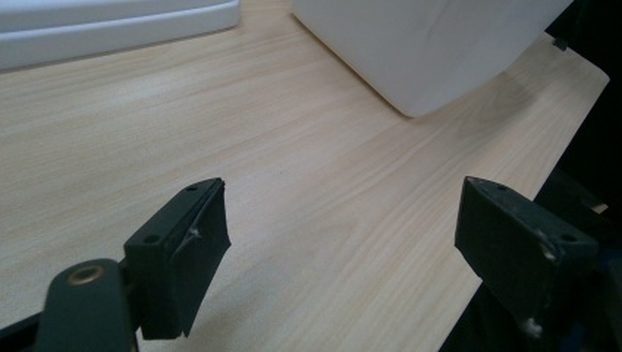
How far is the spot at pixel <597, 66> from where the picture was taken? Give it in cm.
Roughly 48.0 cm.
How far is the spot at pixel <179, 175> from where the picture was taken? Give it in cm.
Roughly 16.5 cm.
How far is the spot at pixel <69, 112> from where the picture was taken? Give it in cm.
Roughly 16.6 cm.
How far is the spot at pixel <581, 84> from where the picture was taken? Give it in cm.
Roughly 42.3 cm.
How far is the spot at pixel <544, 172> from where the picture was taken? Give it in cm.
Roughly 27.2 cm.
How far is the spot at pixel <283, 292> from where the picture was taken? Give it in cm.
Roughly 14.7 cm.
